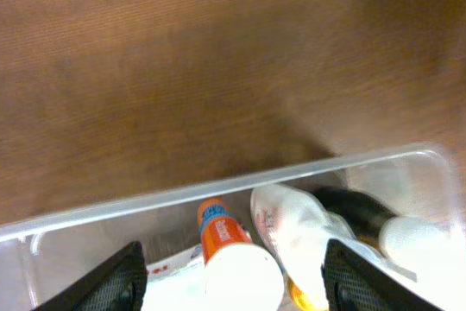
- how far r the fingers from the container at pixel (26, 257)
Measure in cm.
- 22.7 cm
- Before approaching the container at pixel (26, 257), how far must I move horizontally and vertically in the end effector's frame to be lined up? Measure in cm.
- left 17.5 cm, then down 10.6 cm
